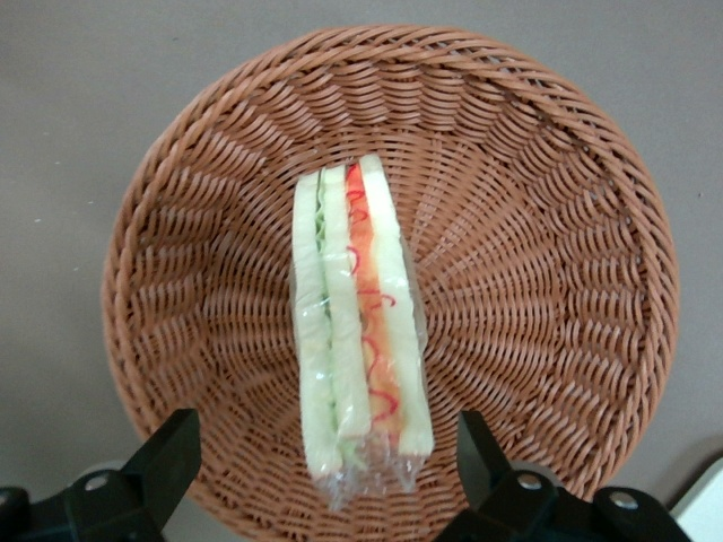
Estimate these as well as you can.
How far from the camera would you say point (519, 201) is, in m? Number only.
0.252
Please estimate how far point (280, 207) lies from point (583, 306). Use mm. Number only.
185
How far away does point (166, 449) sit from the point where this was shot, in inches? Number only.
4.9
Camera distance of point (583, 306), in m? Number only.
0.252
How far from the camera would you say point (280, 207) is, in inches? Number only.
10.1
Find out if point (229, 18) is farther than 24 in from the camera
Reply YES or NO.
NO.
